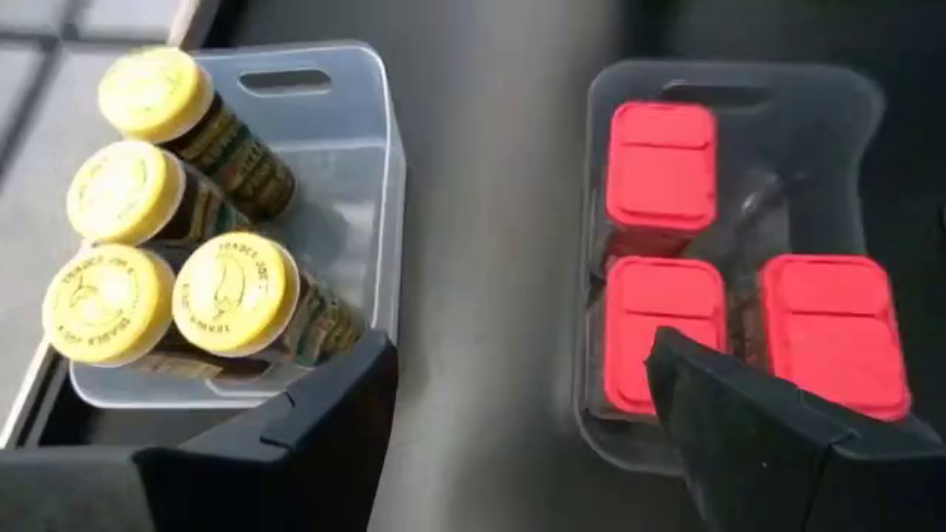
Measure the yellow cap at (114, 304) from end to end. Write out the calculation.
True size ~ 4.7 cm
Edge pixels: (43, 304), (169, 304)
Size in pixels = 169 - 43 = 126 px
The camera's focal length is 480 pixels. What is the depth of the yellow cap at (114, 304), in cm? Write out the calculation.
Depth = focal length * true size / size in pixels = 480 * 4.7 / 126 = 17.9 cm
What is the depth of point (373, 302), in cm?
29.1
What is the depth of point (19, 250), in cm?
33.2
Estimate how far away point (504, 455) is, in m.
0.26
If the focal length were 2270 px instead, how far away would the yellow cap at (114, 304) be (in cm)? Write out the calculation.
Depth = focal length * true size / size in pixels = 2270 * 4.7 / 126 = 84.7 cm
